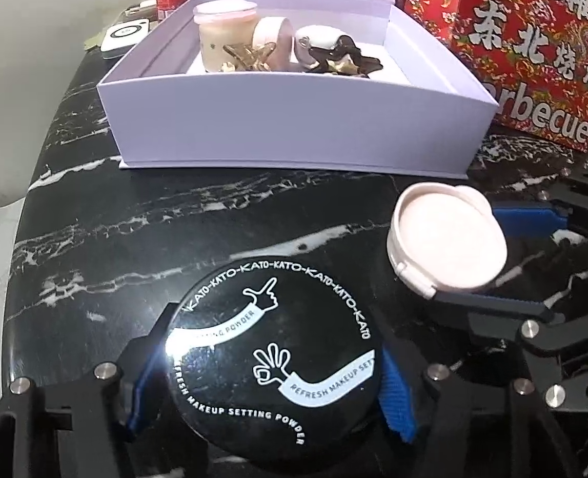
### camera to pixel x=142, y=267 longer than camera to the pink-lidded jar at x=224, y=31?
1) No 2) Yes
1

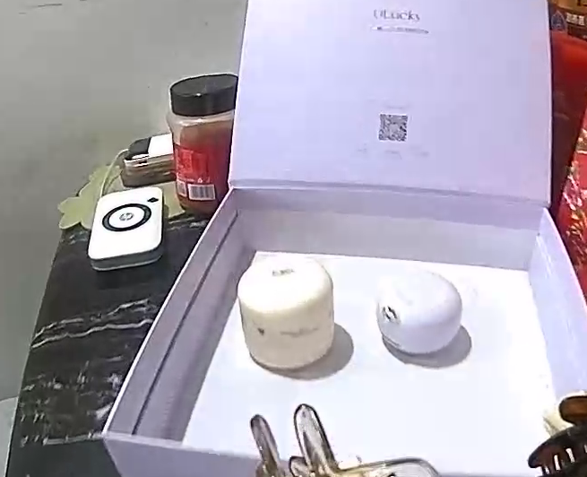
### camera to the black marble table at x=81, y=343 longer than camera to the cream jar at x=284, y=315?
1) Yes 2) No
1

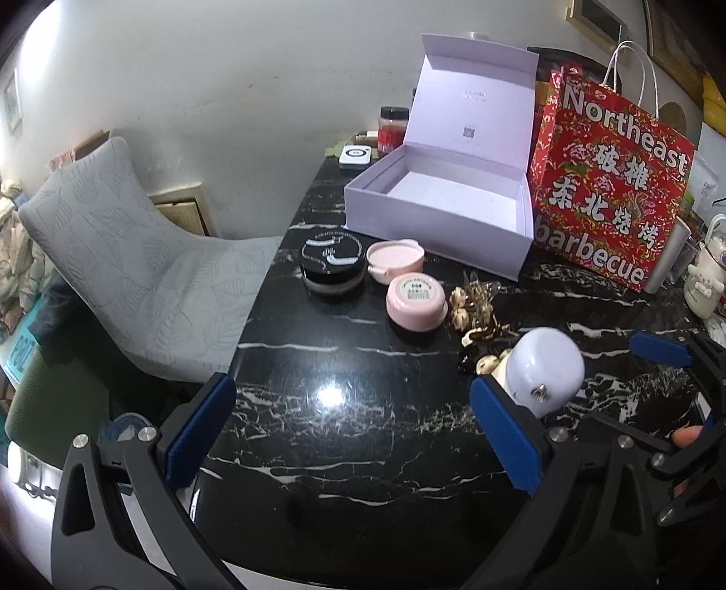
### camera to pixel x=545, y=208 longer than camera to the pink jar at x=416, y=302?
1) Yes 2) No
1

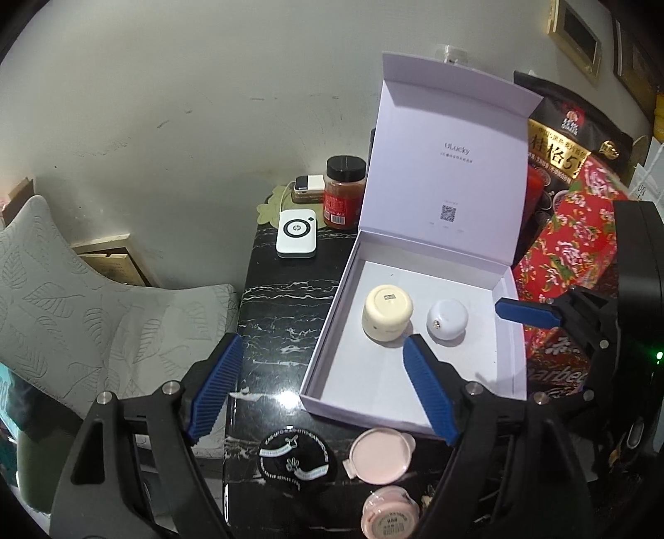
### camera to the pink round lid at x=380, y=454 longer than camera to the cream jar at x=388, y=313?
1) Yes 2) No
2

